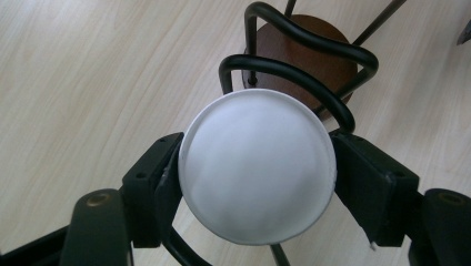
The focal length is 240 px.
Operator: How broad is the top cup @ [257, 166]? Tell me briefly.
Robot: The top cup @ [257, 166]: about 2.1 inches.
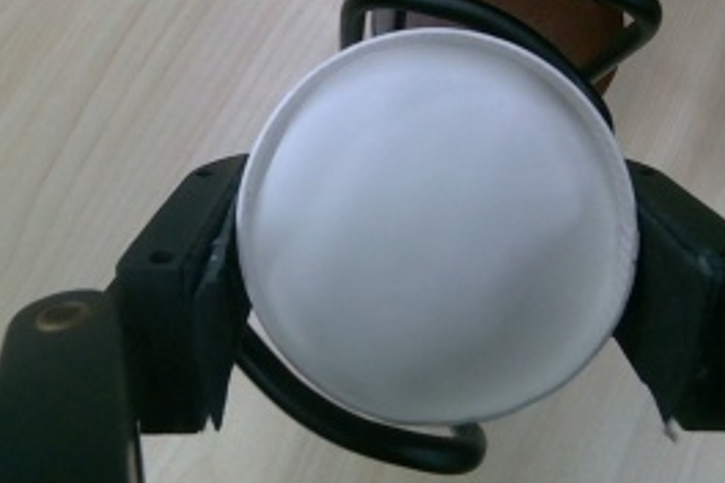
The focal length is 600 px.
Operator: How broad is the top white cup @ [438, 223]? Tell me briefly.
Robot: The top white cup @ [438, 223]: about 2.1 inches.
